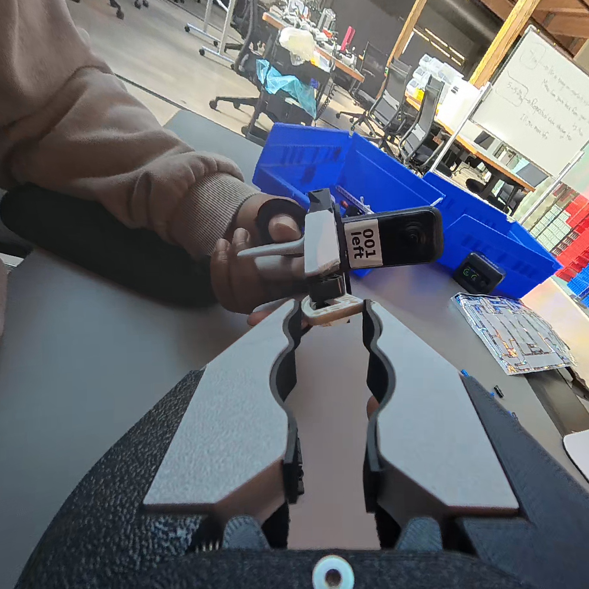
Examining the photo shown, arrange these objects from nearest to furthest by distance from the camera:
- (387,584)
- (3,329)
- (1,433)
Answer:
(387,584), (1,433), (3,329)

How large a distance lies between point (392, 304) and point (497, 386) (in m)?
0.17

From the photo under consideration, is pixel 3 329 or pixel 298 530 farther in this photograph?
pixel 3 329

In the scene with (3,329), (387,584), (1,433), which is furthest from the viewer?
(3,329)

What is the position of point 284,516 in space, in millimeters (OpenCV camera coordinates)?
(-5, 137, 200)

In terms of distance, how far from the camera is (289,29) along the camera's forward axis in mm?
2333

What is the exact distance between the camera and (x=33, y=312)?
254 mm

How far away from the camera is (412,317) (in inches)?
18.11

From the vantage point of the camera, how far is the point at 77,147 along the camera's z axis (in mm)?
312

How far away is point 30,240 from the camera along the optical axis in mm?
300

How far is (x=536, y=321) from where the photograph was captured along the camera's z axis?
1.860ft

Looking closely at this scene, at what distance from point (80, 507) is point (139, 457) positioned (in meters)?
0.01

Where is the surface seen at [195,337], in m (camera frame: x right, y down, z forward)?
(-0.076, 0.037, 0.288)

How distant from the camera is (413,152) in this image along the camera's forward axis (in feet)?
10.91

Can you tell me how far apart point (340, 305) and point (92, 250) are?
23.9 cm

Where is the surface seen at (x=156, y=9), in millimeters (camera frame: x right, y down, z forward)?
(-1566, -3343, 4871)

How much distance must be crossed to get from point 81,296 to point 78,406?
0.10m

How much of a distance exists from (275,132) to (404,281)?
27.4 centimetres

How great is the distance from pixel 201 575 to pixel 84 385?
0.694 feet

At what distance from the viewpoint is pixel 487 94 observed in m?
2.61

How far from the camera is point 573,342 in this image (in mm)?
2767

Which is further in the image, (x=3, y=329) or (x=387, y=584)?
(x=3, y=329)
